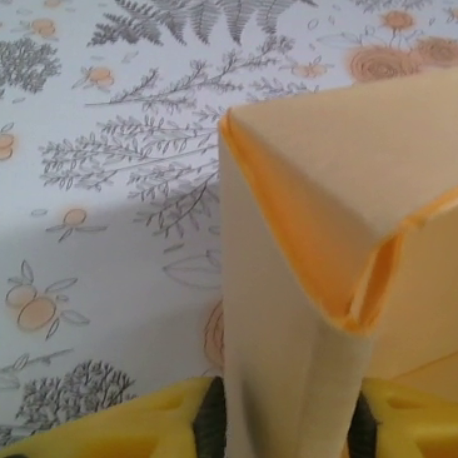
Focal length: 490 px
hmm, the yellow paper box at (453,233)... left of my hand or right?
right

How far does the TCP still need to travel forward to reach the level of the yellow paper box at (453,233), in inches? Leave out the unit.
1.8

In the camera on the hand, the yellow paper box at (453,233) is how much up or down from the gripper center line, in inches?
up: 0.5

